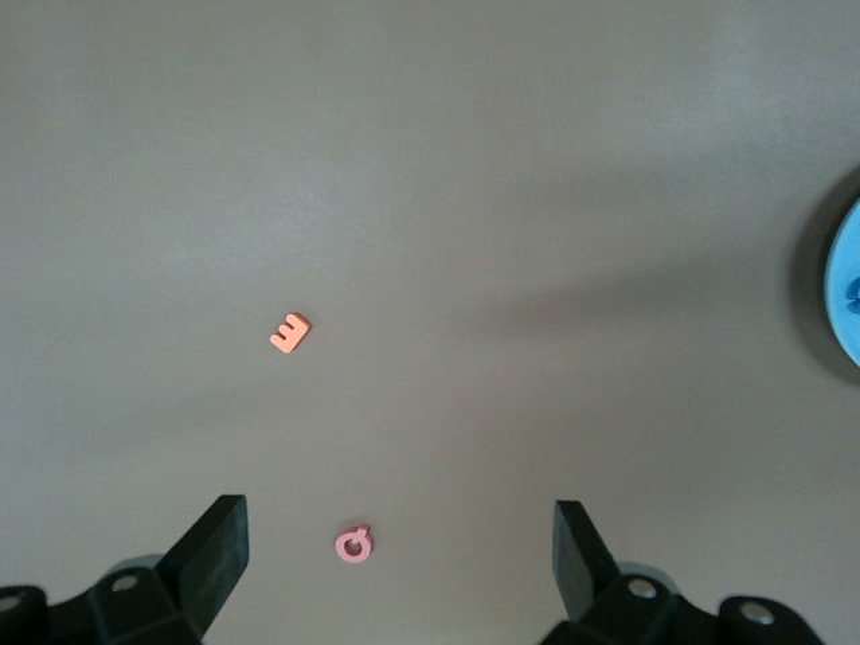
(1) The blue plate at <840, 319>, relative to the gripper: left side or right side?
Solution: My answer: right.
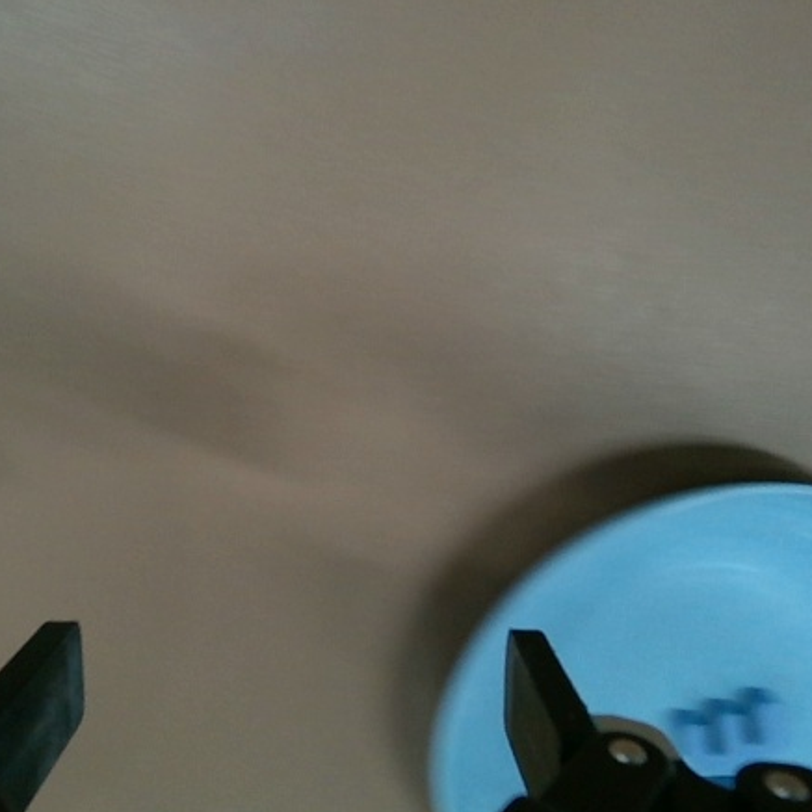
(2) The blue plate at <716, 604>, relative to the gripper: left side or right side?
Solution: My answer: right.
